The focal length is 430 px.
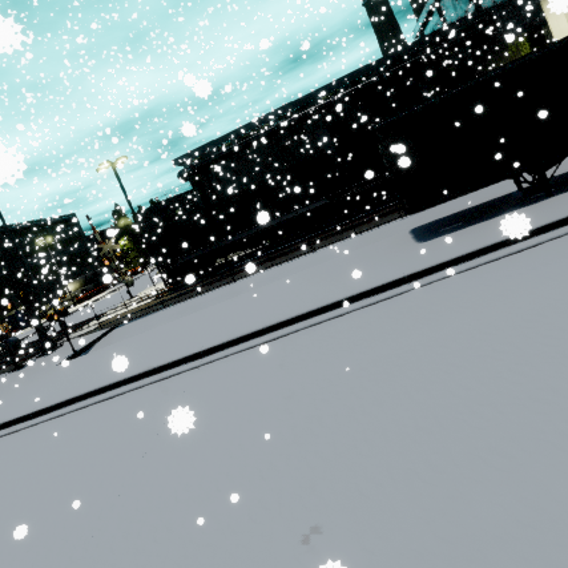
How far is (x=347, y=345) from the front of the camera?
853 centimetres

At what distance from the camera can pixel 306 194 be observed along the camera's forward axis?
80.2 feet

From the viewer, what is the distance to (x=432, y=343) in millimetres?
7237

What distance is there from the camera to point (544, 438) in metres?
4.54

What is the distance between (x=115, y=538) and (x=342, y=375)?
3.96 metres

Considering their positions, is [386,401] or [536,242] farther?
[536,242]

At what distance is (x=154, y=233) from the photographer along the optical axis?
26.5 metres

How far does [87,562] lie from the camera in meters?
5.43

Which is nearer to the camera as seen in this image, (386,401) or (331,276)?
(386,401)

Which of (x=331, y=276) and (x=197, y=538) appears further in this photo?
(x=331, y=276)

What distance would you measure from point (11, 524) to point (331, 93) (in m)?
39.6

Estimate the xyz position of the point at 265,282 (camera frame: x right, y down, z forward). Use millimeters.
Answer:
(-858, -157, 18125)

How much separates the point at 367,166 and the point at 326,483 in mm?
20817

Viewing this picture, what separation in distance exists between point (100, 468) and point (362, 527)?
17.3 feet

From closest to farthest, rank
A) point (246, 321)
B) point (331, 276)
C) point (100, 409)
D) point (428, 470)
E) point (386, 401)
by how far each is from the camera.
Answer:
point (428, 470), point (386, 401), point (100, 409), point (246, 321), point (331, 276)

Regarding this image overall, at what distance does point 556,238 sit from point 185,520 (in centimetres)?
893

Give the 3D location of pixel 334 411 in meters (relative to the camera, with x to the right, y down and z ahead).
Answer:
(0.69, 1.78, 6.47)

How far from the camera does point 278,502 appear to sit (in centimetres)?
512

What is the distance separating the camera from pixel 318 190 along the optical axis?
24285 mm

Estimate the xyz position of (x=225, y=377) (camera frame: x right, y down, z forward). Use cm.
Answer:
(-132, 197, 952)

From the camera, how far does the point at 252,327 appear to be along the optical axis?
11.2 meters

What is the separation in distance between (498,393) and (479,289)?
11.7 feet

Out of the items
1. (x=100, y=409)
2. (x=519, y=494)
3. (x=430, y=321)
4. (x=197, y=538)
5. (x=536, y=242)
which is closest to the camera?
(x=519, y=494)
